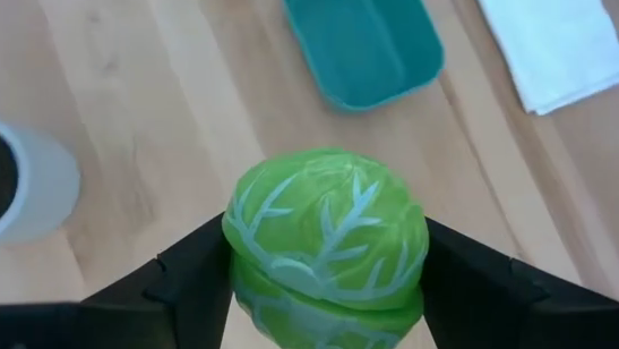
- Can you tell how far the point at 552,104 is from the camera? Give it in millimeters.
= 370
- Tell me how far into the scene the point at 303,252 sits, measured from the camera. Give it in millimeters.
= 79
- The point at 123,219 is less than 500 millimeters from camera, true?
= Yep.
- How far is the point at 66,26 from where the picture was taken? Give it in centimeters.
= 32.9
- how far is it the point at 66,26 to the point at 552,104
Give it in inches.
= 18.8
